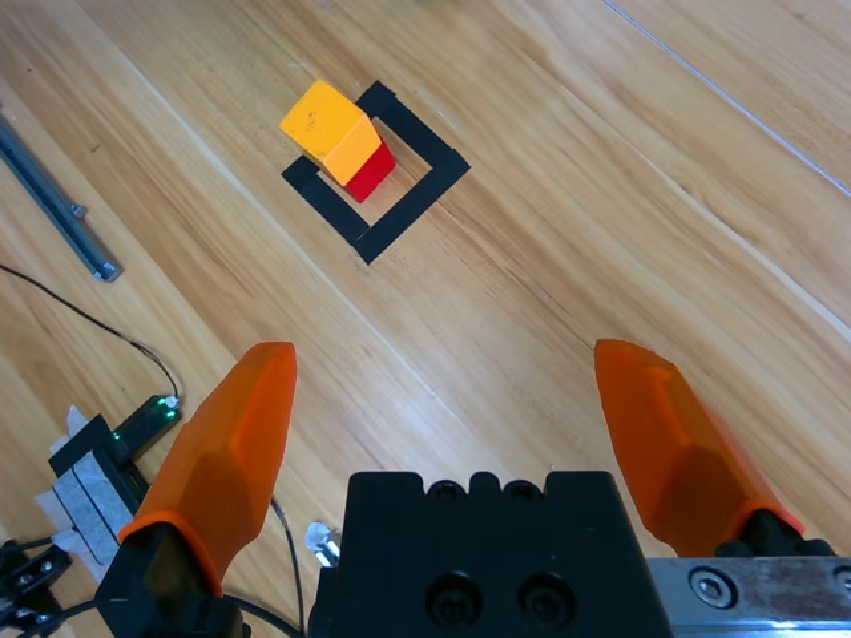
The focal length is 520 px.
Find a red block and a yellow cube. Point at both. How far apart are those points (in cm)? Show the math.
Red block: pixel (379, 165), depth ≈ 36.3 cm
Yellow cube: pixel (326, 122), depth ≈ 31.0 cm
Offset in the image plane ≈ 2.8 cm
Depth offset = 36.3 − 31.0 = 5.3 cm
Distance = √(offset in the image plane² + depth offset²) = √(2.8² + 5.3²) = 6.0 cm
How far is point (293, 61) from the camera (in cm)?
40.8
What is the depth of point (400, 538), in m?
0.072
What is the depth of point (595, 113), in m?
0.366
